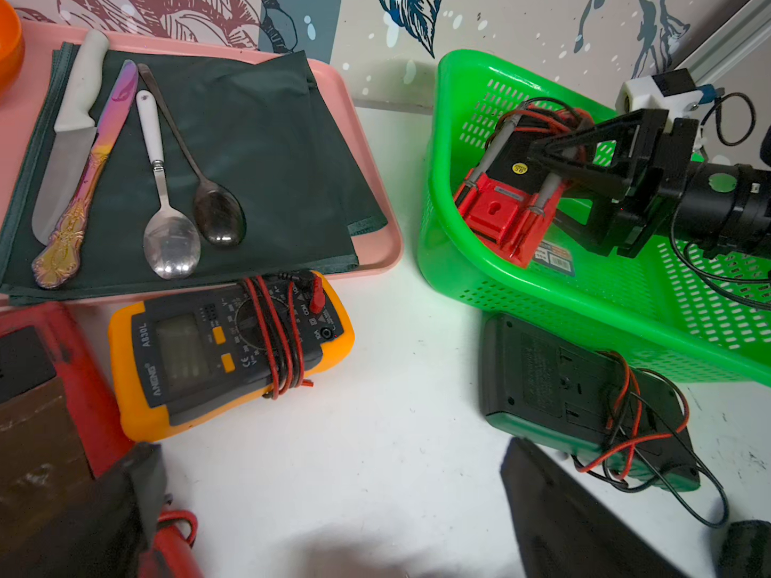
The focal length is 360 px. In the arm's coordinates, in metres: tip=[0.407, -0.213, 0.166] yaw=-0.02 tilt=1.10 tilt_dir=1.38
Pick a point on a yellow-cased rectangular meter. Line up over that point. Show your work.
Yellow-cased rectangular meter: pixel (228, 348)
Going straight down, the gripper lands at: (259, 488)
Error right in the picture ≈ -0.030 m
Error up in the picture ≈ 0.061 m
Picture right, in the arm's axes = (cos(yaw), sin(yaw)) = (cos(-0.02), sin(-0.02)) = (1.000, -0.020)
Picture up, in the arm's axes = (-sin(yaw), cos(yaw)) = (0.020, 1.000)
Move = error right × picture right + error up × picture up = -0.030 × (1.000, -0.020) + 0.061 × (0.020, 1.000) = (-0.029, 0.062) m
Target = tip + move = (0.407, -0.213) + (-0.029, 0.062) = (0.378, -0.151) m
Distance to move = √((-0.029)² + 0.062²) = 0.068 m
Lined up before the move (within 0.02 m)? 0.068 ≥ 0.02, so no
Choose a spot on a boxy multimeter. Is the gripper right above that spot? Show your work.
Boxy multimeter: pixel (505, 217)
Going straight down, the gripper lands at: (259, 488)
Error right in the picture ≈ 0.174 m
Error up in the picture ≈ 0.179 m
Picture right, in the arm's axes = (cos(yaw), sin(yaw)) = (cos(-0.02), sin(-0.02)) = (1.000, -0.020)
Picture up, in the arm's axes = (-sin(yaw), cos(yaw)) = (0.020, 1.000)
Move = error right × picture right + error up × picture up = 0.174 × (1.000, -0.020) + 0.179 × (0.020, 1.000) = (0.178, 0.176) m
Target = tip + move = (0.407, -0.213) + (0.178, 0.176) = (0.585, -0.037) m
Distance to move = √(0.178² + 0.176²) = 0.250 m
Lined up (within 0.02 m)? 0.250 ≥ 0.02, so no
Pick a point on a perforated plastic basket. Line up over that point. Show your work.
Perforated plastic basket: pixel (549, 315)
Going straight down, the gripper lands at: (259, 488)
Error right in the picture ≈ 0.215 m
Error up in the picture ≈ 0.111 m
Picture right, in the arm's axes = (cos(yaw), sin(yaw)) = (cos(-0.02), sin(-0.02)) = (1.000, -0.020)
Picture up, in the arm's axes = (-sin(yaw), cos(yaw)) = (0.020, 1.000)
Move = error right × picture right + error up × picture up = 0.215 × (1.000, -0.020) + 0.111 × (0.020, 1.000) = (0.217, 0.107) m
Target = tip + move = (0.407, -0.213) + (0.217, 0.107) = (0.624, -0.106) m
Distance to move = √(0.217² + 0.107²) = 0.242 m
Lined up before the move (within 0.02 m)? 0.242 ≥ 0.02, so no
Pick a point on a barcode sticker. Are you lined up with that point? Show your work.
Barcode sticker: pixel (552, 259)
Going straight down, the gripper lands at: (259, 488)
Error right in the picture ≈ 0.287 m
Error up in the picture ≈ 0.197 m
Picture right, in the arm's axes = (cos(yaw), sin(yaw)) = (cos(-0.02), sin(-0.02)) = (1.000, -0.020)
Picture up, in the arm's axes = (-sin(yaw), cos(yaw)) = (0.020, 1.000)
Move = error right × picture right + error up × picture up = 0.287 × (1.000, -0.020) + 0.197 × (0.020, 1.000) = (0.291, 0.191) m
Target = tip + move = (0.407, -0.213) + (0.291, 0.191) = (0.698, -0.022) m
Distance to move = √(0.291² + 0.191²) = 0.348 m
Lined up (within 0.02 m)? 0.348 ≥ 0.02, so no
